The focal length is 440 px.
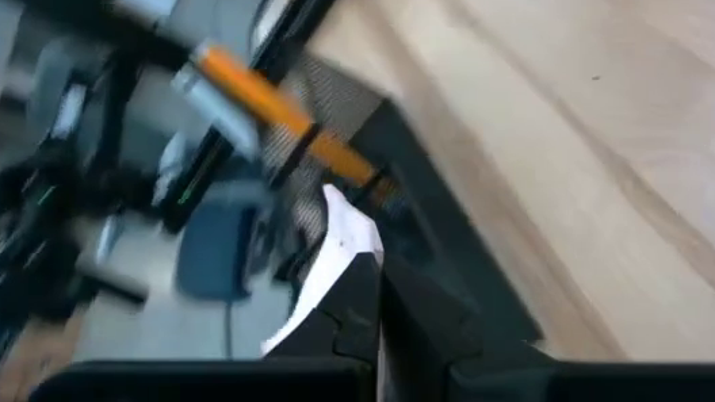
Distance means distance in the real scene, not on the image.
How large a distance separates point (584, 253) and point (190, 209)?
1.785 feet

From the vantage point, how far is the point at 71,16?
1.316 feet

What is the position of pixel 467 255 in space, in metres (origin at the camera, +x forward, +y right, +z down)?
(0.229, 0.056, 0.028)

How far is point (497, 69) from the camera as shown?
26.1cm

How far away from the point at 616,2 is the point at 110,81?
706 millimetres

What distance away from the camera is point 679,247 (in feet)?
0.549

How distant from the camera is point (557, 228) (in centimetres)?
20.4

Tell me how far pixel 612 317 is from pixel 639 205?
0.152 ft

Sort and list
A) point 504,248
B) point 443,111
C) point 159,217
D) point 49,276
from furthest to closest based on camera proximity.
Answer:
point 159,217 > point 49,276 > point 443,111 > point 504,248

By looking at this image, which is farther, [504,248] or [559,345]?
[504,248]

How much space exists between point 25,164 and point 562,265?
1.917ft

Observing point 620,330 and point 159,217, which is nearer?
point 620,330

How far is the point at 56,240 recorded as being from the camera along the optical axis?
480 millimetres

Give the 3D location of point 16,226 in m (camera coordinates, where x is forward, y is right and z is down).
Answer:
(0.467, -0.383, 0.029)

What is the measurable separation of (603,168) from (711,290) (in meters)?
0.062

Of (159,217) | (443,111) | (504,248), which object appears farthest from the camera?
(159,217)

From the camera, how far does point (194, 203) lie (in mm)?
616

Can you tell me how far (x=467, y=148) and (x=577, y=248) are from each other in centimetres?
8.9

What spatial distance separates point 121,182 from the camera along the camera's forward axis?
574 millimetres

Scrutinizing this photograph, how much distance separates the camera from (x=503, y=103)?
0.820 feet

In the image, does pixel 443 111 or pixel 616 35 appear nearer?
pixel 616 35

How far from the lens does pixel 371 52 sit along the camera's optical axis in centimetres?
37.9

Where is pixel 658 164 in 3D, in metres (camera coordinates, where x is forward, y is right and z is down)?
(0.180, 0.120, -0.015)
